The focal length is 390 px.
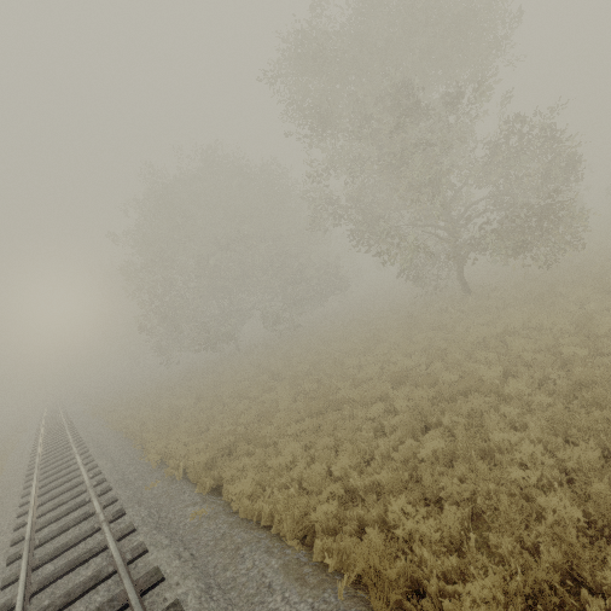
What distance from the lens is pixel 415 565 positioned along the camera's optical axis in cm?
528

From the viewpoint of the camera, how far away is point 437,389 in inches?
394

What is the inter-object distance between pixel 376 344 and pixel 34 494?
14257 millimetres

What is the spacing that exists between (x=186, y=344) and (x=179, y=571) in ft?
84.1

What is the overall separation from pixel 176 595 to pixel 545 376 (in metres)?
8.87

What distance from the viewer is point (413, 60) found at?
716 inches

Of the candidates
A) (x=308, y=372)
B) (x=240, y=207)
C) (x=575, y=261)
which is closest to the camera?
(x=308, y=372)

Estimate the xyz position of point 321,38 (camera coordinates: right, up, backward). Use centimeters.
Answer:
(78, 1308, -1884)

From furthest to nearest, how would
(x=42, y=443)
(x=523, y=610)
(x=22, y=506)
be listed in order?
(x=42, y=443)
(x=22, y=506)
(x=523, y=610)

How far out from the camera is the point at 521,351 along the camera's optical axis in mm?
10492

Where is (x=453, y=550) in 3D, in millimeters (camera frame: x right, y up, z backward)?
(2063, -3420, -5451)

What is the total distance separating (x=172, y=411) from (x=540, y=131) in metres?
21.5

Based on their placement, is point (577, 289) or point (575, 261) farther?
point (575, 261)

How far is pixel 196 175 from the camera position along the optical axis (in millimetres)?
32719

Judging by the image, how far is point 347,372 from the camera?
50.6ft

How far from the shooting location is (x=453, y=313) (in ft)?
59.6

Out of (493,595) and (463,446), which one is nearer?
(493,595)

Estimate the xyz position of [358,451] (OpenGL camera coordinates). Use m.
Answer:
(1.12, -3.13, -8.35)

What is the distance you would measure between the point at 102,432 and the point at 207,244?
17.3 m
